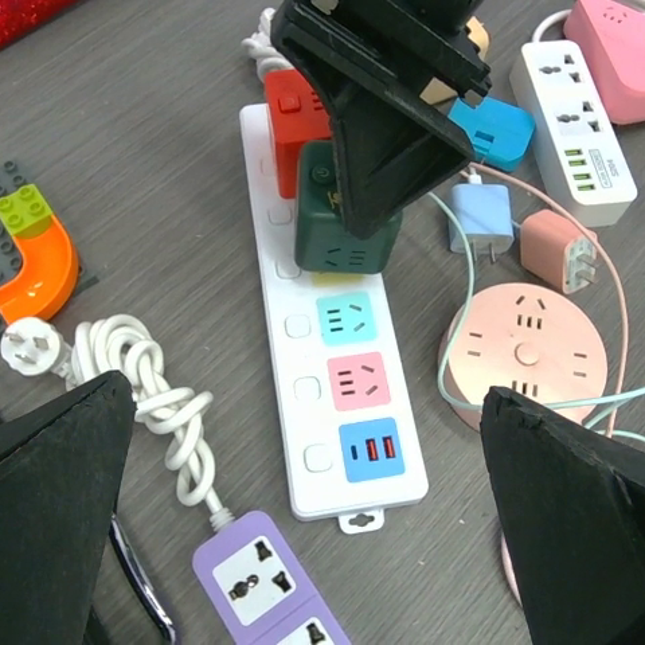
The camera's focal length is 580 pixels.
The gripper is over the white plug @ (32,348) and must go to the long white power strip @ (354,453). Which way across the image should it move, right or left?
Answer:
right
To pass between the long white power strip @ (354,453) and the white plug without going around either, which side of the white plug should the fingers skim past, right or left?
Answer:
right
